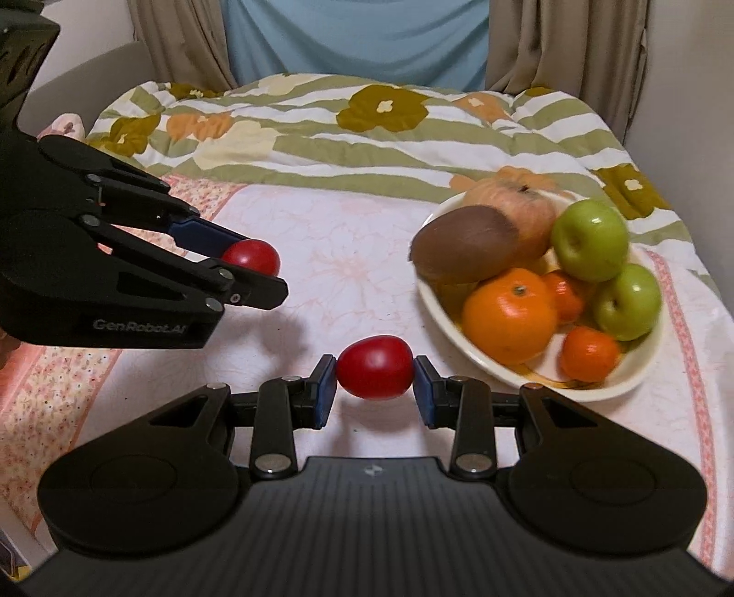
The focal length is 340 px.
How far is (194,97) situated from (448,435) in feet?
4.886

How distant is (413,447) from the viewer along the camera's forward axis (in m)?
0.169

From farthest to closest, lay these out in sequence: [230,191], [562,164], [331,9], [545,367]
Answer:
[331,9] > [562,164] > [230,191] > [545,367]

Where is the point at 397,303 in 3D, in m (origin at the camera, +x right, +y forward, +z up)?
(0.018, 0.237, -0.013)

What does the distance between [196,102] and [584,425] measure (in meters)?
1.380

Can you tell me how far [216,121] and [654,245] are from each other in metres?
1.159

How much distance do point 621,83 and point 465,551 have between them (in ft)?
4.846

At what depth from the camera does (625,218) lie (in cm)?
58.2

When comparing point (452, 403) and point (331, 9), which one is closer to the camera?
point (452, 403)

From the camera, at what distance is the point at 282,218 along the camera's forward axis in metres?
0.305

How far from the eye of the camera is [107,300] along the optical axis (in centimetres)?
7.1

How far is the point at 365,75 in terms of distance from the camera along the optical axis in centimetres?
125.7

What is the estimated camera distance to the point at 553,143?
694mm

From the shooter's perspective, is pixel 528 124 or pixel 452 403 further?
pixel 528 124

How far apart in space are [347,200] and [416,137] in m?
0.513

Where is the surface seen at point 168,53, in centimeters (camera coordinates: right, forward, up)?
(-91.2, 107.1, 104.2)

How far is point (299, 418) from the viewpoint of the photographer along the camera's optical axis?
0.093 meters

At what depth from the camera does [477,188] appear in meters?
0.225

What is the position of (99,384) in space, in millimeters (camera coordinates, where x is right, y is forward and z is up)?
(-203, 187, -74)

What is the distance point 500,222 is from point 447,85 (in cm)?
134.5

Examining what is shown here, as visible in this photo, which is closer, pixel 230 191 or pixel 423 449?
pixel 423 449

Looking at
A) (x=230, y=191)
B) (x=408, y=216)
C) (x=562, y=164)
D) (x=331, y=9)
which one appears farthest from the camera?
(x=331, y=9)

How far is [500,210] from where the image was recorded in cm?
20.5
